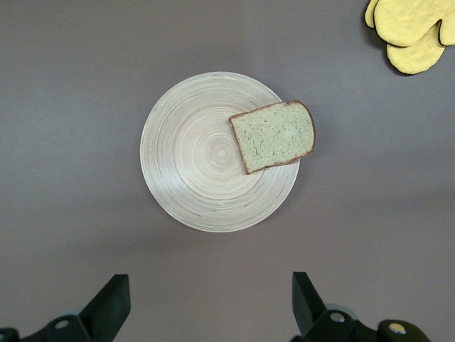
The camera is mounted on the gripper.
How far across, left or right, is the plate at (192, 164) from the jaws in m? 0.065 meters left.
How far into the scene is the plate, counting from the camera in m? 0.551 meters.
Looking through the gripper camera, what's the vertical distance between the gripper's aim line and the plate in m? 0.048 meters up.
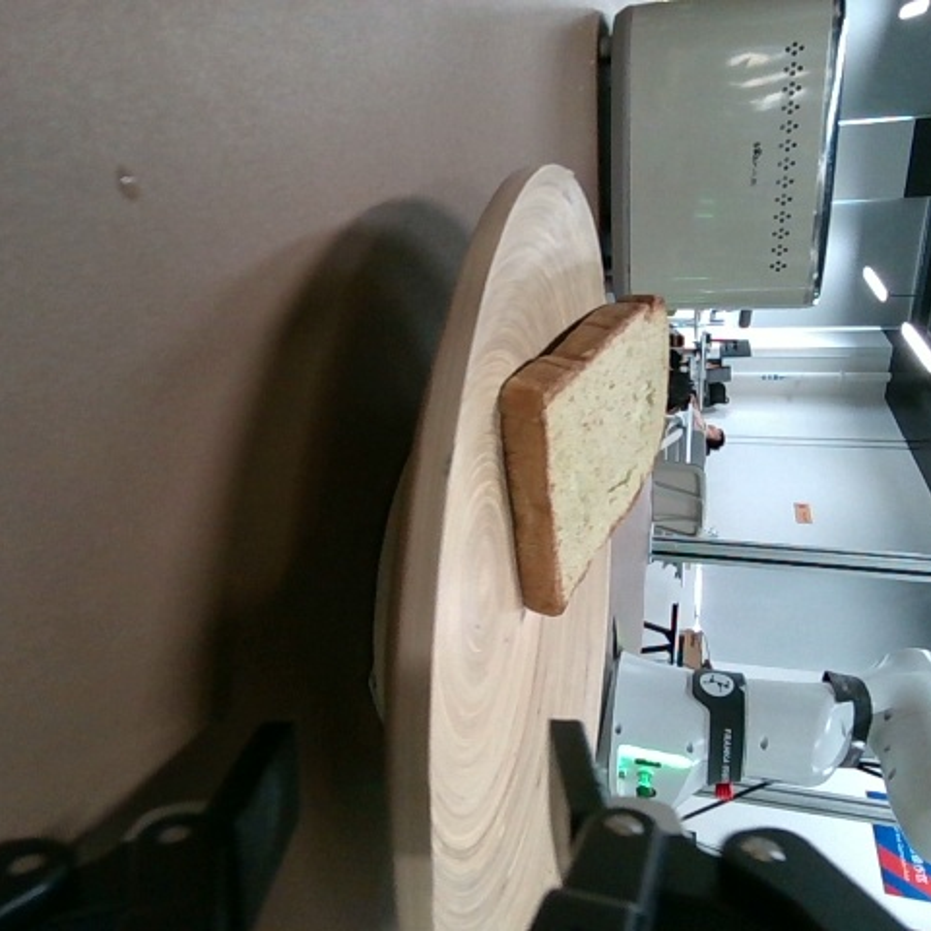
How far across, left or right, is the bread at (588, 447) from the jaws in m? 0.047 meters right.
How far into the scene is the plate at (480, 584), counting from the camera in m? 0.194 meters.
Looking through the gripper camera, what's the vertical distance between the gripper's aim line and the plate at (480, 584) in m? 0.031 meters up.
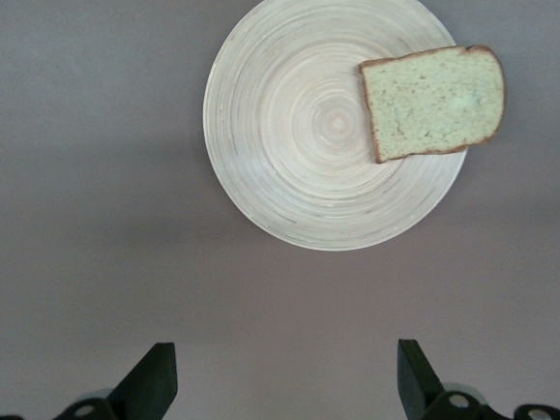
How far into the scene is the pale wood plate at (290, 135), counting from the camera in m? 0.455 meters.
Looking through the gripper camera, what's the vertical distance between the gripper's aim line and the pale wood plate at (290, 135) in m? 0.123 meters up.
